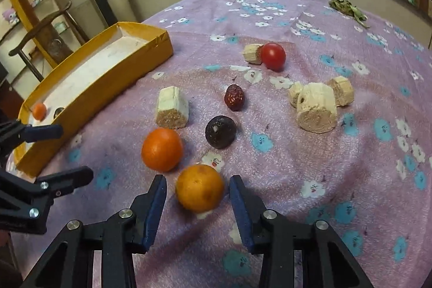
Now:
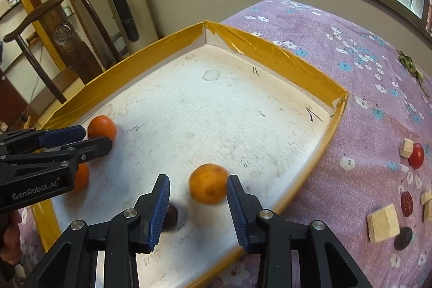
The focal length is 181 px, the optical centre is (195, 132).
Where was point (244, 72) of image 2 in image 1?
[130, 46]
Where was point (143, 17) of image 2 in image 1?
hidden
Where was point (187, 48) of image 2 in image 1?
[109, 41]
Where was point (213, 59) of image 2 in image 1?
[120, 44]
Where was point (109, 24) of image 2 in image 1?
hidden
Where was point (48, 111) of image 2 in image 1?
hidden
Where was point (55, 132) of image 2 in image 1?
moved
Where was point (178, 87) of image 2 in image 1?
[95, 64]
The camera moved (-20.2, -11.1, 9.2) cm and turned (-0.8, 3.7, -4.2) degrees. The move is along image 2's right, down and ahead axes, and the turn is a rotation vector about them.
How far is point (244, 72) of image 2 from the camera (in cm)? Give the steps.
In image 1: (130, 46)
Lens distortion: too large to triangulate
Depth ≈ 21.9 cm
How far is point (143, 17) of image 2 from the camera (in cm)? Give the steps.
In image 1: hidden, so can't triangulate
Depth ≈ 143.4 cm
